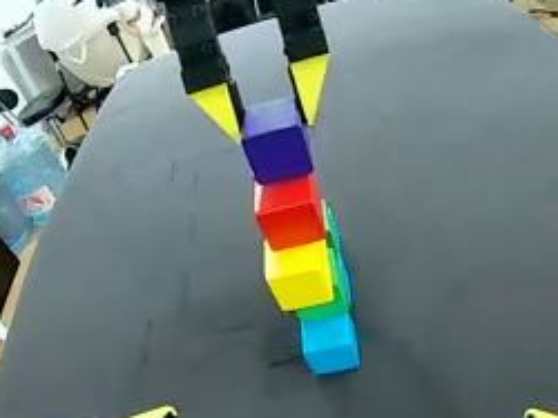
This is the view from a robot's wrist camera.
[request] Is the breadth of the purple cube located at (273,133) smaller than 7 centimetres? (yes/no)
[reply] Yes
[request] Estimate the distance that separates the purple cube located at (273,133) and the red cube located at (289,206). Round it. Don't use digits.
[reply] Four centimetres
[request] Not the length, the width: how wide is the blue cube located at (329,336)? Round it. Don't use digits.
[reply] Three centimetres
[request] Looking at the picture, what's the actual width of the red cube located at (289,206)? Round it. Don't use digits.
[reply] Three centimetres
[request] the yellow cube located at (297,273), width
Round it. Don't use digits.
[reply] Three centimetres
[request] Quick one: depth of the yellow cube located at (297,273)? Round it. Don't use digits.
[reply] Twenty-four centimetres
